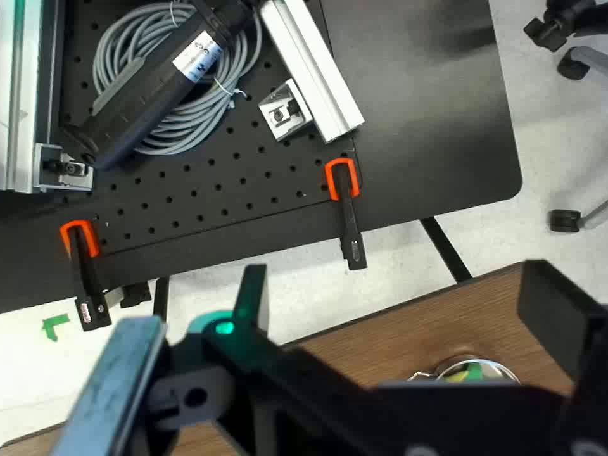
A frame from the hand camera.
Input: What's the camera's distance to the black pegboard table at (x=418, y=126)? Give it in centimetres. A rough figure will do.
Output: 46 centimetres or so.
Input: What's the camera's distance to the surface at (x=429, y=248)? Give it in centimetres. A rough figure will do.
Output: 120 centimetres or so.
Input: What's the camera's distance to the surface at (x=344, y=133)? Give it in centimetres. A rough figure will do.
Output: 46 centimetres or so.
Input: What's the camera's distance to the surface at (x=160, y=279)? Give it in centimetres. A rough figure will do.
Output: 120 centimetres or so.
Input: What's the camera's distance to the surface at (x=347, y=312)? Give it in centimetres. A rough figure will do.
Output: 123 centimetres or so.
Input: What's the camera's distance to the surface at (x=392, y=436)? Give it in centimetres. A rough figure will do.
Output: 7 centimetres or so.
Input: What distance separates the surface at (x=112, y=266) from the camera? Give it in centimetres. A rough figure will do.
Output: 50 centimetres from the camera.
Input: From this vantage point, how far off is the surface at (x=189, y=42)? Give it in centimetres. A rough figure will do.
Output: 42 centimetres from the camera.
